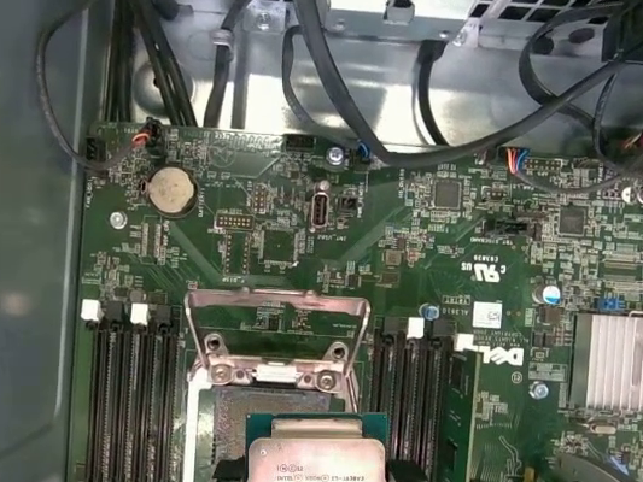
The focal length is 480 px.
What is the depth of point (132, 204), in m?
0.216
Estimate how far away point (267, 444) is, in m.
0.145
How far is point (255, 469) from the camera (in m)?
0.144
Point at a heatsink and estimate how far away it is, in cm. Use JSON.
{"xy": [624, 366], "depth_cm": 21.0}
